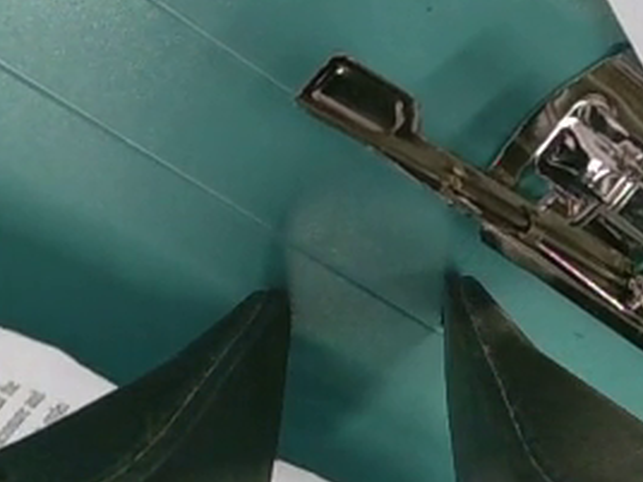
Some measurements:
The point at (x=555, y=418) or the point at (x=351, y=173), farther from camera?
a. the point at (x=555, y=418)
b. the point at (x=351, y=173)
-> b. the point at (x=351, y=173)
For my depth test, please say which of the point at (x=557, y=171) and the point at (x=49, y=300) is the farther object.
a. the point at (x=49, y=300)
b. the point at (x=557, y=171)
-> a. the point at (x=49, y=300)
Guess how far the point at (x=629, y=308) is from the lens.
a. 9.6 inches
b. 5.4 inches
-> b. 5.4 inches
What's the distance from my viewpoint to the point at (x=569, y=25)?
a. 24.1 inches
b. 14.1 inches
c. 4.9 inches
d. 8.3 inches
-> c. 4.9 inches
